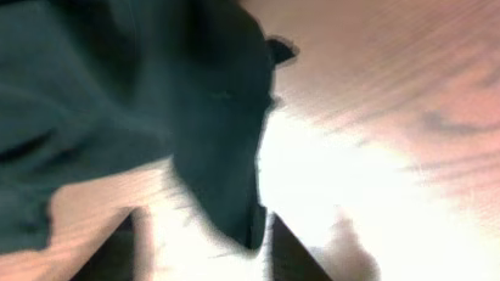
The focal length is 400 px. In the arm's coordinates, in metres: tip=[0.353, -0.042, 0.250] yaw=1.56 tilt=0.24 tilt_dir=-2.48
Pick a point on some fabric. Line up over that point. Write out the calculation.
Fabric: at (45, 57)
Spot straight below the gripper: (250, 63)
Offset right in the image: about -0.189 m
Offset up in the image: about 0.001 m
Image right, in the arm's axes = (cos(yaw), sin(yaw)) = (cos(1.56), sin(1.56)) = (0.011, 1.000)
Image up, in the arm's axes = (-sin(yaw), cos(yaw)) = (-1.000, 0.011)
Move = offset right * image right + offset up * image up = -0.189 * (0.011, 1.000) + 0.001 * (-1.000, 0.011) = (-0.003, -0.189) m
New position = tip + move = (0.353, -0.042) + (-0.003, -0.189) = (0.350, -0.231) m
Distance to move = sqrt((-0.003)^2 + (-0.189)^2) = 0.189 m
Lined up before the move (within 0.02 m)? 0.189 >= 0.02, so no
